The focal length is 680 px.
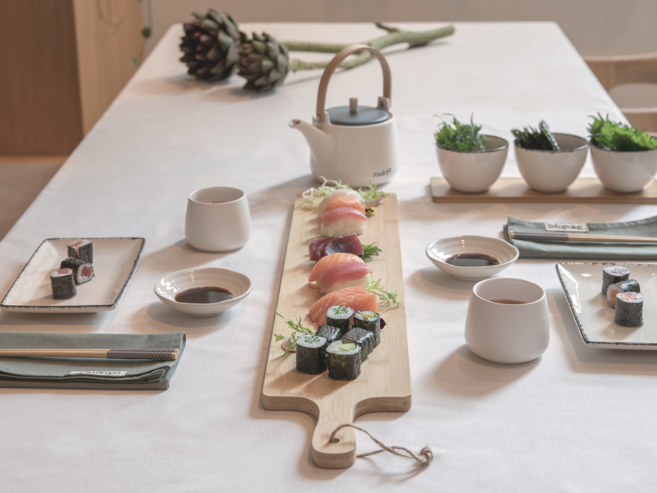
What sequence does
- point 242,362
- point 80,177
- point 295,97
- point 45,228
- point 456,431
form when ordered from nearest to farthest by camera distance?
point 456,431
point 242,362
point 45,228
point 80,177
point 295,97

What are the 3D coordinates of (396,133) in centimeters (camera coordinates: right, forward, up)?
(15, 147, 25)

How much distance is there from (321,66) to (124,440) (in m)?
1.73

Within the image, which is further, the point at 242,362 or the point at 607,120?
the point at 607,120

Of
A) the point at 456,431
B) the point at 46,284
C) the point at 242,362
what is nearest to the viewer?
the point at 456,431

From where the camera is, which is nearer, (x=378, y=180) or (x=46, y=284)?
(x=46, y=284)

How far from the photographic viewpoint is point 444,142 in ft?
4.64

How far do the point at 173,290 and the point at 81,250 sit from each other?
198 mm

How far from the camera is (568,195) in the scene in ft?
4.58

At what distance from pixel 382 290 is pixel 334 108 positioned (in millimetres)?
610

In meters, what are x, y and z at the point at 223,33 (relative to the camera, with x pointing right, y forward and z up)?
(-0.34, 2.17, 0.68)

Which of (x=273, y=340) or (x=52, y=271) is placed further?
(x=52, y=271)

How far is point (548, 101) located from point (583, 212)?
760mm

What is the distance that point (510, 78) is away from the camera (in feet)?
7.32

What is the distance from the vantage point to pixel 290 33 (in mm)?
2808

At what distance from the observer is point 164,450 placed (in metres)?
0.74

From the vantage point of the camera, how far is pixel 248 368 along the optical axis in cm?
89

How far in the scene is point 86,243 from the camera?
3.73 feet

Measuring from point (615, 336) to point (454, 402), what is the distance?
0.26m

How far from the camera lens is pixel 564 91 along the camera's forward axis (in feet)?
6.82

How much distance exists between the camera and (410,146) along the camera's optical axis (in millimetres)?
1730

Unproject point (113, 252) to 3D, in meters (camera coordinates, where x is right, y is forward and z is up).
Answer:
(-0.37, 1.19, -0.01)

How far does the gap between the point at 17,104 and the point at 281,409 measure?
10.1 ft
